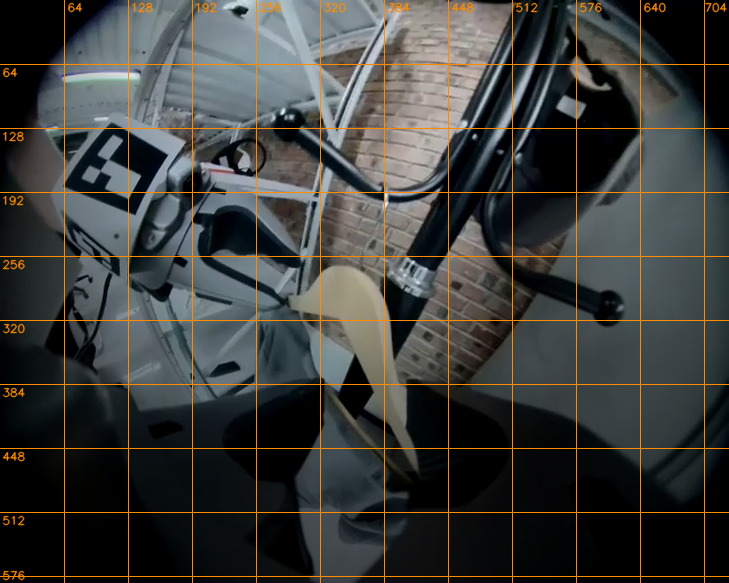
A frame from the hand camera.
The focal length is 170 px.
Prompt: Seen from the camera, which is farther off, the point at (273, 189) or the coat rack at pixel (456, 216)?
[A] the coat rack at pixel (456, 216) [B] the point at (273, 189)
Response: B

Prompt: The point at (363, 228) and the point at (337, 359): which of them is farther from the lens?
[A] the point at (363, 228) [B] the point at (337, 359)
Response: B

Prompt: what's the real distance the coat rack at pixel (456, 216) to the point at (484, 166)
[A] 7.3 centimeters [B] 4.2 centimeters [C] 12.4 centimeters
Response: B

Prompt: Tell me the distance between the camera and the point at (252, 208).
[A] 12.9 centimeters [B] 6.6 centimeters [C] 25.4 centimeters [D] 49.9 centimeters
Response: A

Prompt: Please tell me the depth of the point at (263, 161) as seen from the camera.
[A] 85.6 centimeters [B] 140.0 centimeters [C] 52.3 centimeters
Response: C

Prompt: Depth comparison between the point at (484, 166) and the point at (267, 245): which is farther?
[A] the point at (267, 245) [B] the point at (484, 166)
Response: A

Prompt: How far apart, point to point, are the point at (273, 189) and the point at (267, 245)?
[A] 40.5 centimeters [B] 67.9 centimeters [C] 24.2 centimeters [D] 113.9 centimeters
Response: A

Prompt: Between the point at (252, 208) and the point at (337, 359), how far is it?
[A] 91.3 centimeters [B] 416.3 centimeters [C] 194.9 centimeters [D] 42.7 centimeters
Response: A

